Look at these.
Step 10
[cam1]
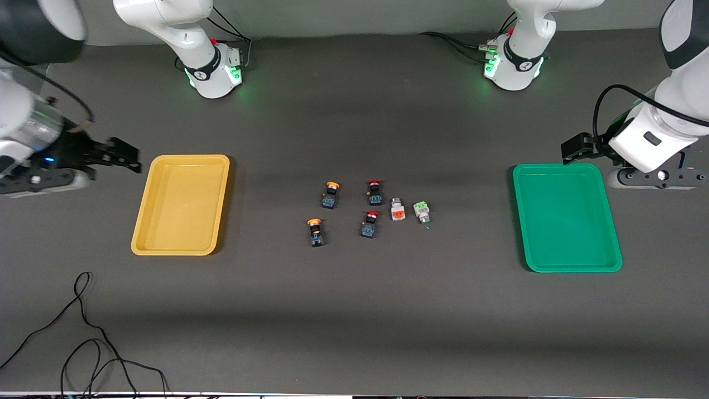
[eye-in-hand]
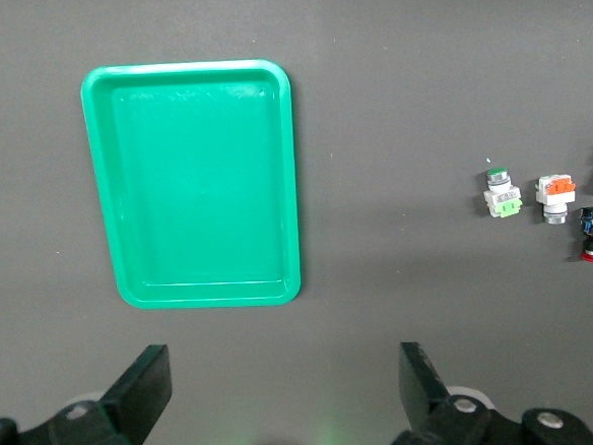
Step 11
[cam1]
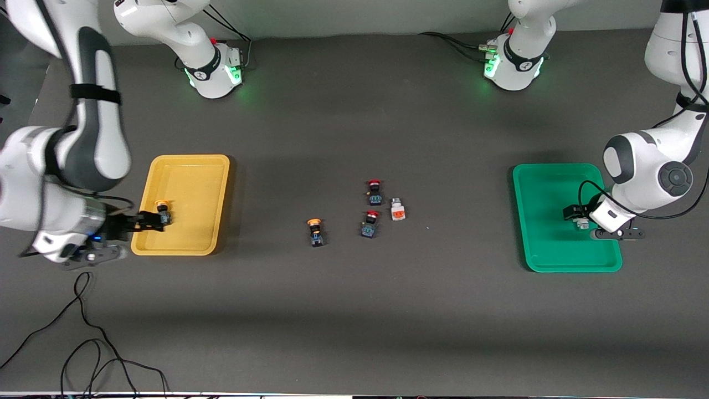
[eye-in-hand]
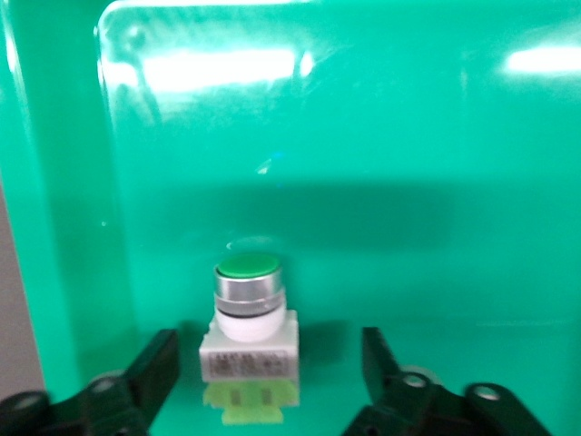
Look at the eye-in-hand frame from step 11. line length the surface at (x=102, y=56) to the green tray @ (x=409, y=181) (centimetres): 12.9
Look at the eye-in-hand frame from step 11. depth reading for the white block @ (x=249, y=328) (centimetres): 13.0
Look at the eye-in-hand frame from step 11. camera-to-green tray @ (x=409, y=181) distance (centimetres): 14.4
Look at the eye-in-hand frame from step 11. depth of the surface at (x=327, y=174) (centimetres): 14.3
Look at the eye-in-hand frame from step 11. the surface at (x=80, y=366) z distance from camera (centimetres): 13.3
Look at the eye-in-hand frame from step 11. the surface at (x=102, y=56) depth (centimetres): 13.2
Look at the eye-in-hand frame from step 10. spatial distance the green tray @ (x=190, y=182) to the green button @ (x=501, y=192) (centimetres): 42.1
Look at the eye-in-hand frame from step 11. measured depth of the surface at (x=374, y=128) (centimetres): 13.9
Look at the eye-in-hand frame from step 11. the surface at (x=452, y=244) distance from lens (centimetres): 15.0
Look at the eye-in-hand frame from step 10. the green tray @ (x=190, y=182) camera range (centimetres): 55.3
